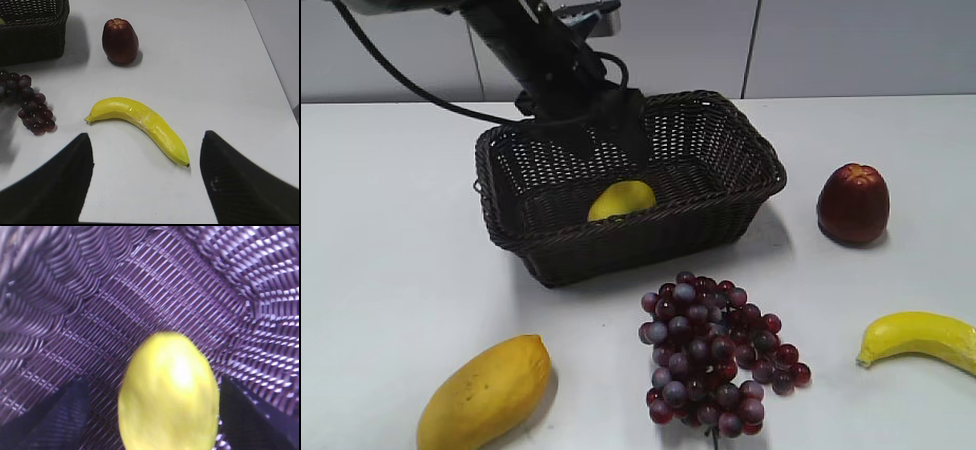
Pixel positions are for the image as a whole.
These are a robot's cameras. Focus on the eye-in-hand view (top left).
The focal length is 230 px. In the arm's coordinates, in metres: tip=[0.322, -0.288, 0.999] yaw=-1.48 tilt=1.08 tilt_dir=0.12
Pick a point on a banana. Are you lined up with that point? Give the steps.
Banana: pixel (140, 126)
Where the gripper would land if lowered vertically: (154, 222)
Offset right in the image ~ -0.016 m
Offset up in the image ~ 0.119 m
Image right, in the arm's axes = (cos(yaw), sin(yaw)) = (cos(-1.48), sin(-1.48)) = (0.091, -0.996)
Image up, in the arm's axes = (-sin(yaw), cos(yaw)) = (0.996, 0.091)
Move = offset right * image right + offset up * image up = -0.016 * (0.091, -0.996) + 0.119 * (0.996, 0.091) = (0.117, 0.027) m
New position = tip + move = (0.322, -0.288) + (0.117, 0.027) = (0.439, -0.261) m
Distance to move = sqrt(0.117**2 + 0.027**2) = 0.120 m
Lined up (within 0.02 m)? 0.120 >= 0.02, so no
